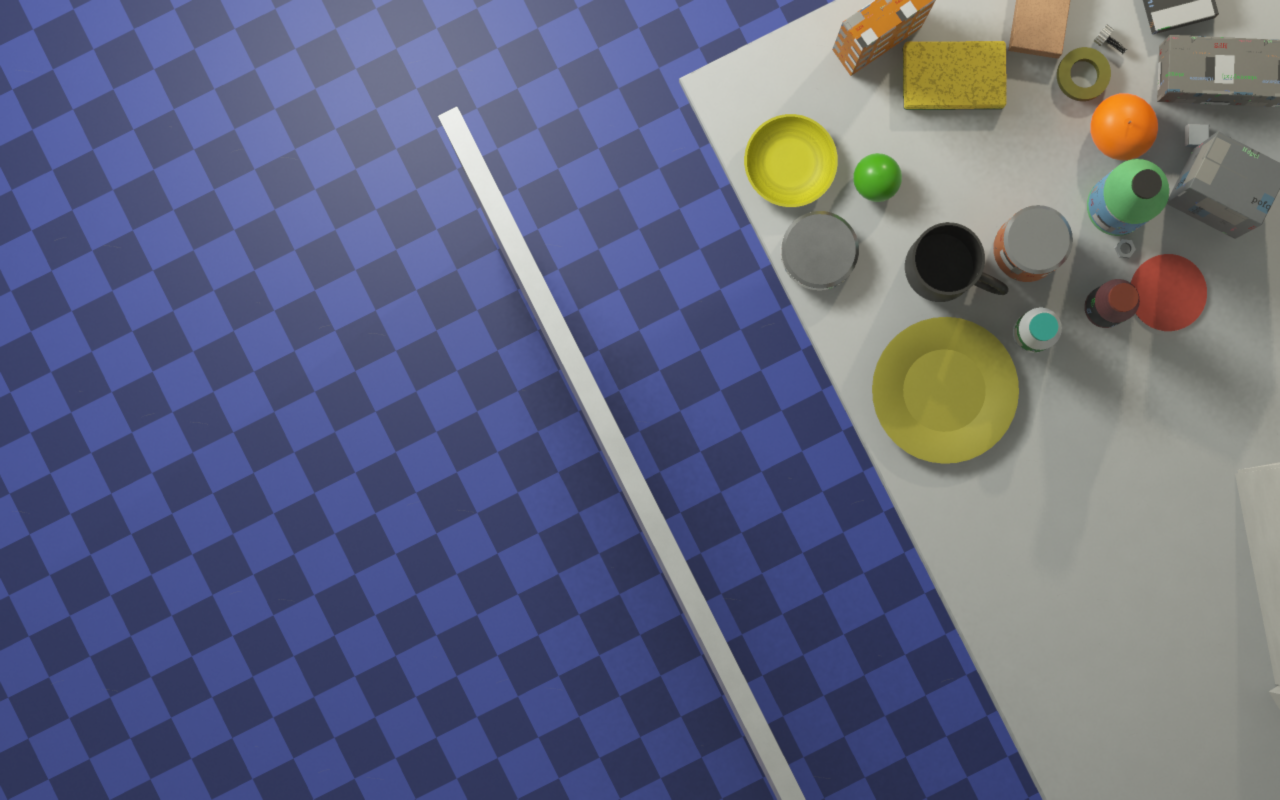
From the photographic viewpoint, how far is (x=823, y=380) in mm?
4162

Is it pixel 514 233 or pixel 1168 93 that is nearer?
pixel 514 233

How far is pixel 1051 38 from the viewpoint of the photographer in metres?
3.50

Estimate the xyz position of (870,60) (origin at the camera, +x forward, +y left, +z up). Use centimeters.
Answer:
(350.6, -25.3, 37.3)

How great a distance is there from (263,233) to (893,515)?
900mm

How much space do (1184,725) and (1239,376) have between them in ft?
1.27

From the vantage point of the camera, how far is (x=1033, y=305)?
3517 mm

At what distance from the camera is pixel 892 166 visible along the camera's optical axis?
347.8 centimetres

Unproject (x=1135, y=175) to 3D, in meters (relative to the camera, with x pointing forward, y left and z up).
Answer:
(3.311, -0.514, 0.233)

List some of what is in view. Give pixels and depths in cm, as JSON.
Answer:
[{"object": "coaster", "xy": [1169, 292], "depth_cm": 351.4}, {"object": "can", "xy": [819, 250], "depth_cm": 348.5}]

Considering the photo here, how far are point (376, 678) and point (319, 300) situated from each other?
0.50 m

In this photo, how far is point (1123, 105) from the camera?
346.5 centimetres

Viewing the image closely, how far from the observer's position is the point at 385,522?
4.15 m

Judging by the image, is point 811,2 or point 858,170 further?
point 811,2

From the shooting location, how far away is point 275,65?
418.2 centimetres

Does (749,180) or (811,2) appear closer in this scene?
(749,180)

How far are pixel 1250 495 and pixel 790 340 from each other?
875 millimetres

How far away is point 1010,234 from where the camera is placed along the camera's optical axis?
3.41m
